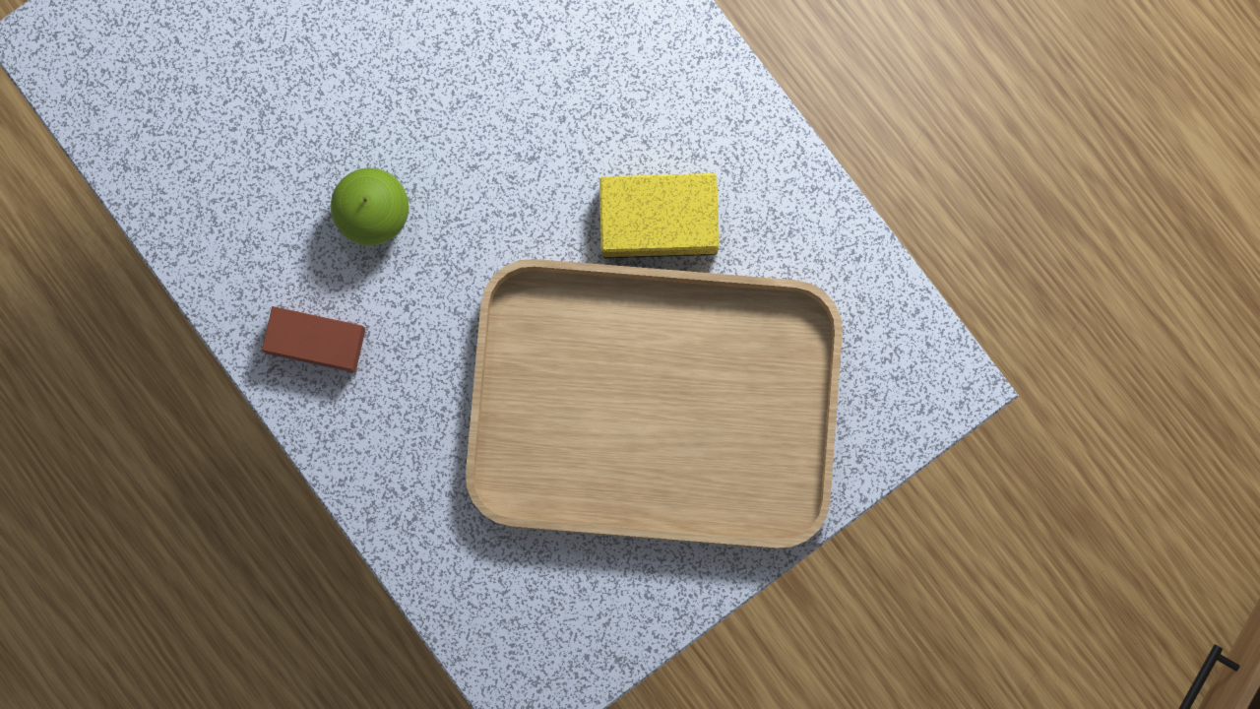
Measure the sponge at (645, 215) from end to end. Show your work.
Real span: about 9.8 cm
Opposite edges: (601, 217), (718, 214)
Apparent span = sqrt((718 - 601)^2 + (217 - 214)^2) = 117 px
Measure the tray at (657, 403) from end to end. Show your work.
Real span: about 30.5 cm
Opposite edges: (473, 389), (836, 418)
Apparent span = sqrt((836 - 473)^2 + (418 - 389)^2) = 364 px
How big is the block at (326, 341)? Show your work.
Real span: about 8.0 cm
Opposite edges: (267, 329), (360, 349)
Apparent span = sqrt((360 - 267)^2 + (349 - 329)^2) = 95 px
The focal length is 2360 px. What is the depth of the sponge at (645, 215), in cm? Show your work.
Distance = focal length * real span / apparent span = 2360 * 9.8 / 117 = 197.7 cm
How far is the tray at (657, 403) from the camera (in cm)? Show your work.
Distance = focal length * real span / apparent span = 2360 * 30.5 / 364 = 197.7 cm
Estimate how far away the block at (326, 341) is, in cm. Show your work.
Distance = focal length * real span / apparent span = 2360 * 8.0 / 95 = 198.7 cm
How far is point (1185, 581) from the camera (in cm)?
270.1
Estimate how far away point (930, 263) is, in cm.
274.4
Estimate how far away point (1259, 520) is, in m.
2.709
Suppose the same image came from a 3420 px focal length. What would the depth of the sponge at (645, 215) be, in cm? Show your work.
Distance = focal length * real span / apparent span = 3420 * 9.8 / 117 = 286.5 cm
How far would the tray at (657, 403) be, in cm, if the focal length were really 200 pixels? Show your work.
Distance = focal length * real span / apparent span = 200 * 30.5 / 364 = 16.8 cm
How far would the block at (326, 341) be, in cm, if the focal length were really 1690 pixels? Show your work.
Distance = focal length * real span / apparent span = 1690 * 8.0 / 95 = 142.3 cm
